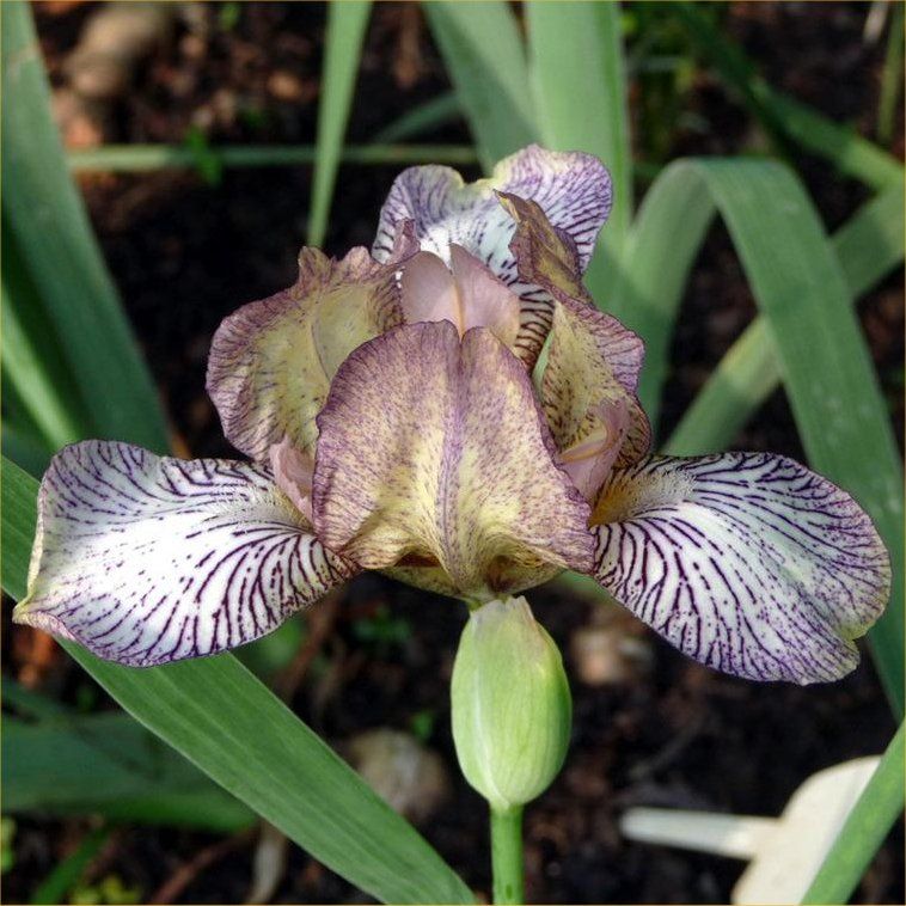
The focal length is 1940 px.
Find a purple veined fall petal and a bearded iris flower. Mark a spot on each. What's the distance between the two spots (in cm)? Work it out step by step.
Purple veined fall petal: at (166, 556), depth ≈ 20.5 cm
Bearded iris flower: at (452, 458), depth ≈ 19.4 cm
Difference in the image plane ≈ 3.2 cm
Depth difference = 20.5 − 19.4 = 1.1 cm
Total distance = √(difference in the image plane² + depth difference²) = √(3.2² + 1.1²) = 3.4 cm
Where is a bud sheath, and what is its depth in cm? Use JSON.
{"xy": [508, 705], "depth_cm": 21.0}
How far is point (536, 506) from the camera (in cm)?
19.5
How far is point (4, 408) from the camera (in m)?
0.30
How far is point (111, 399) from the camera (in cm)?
29.8
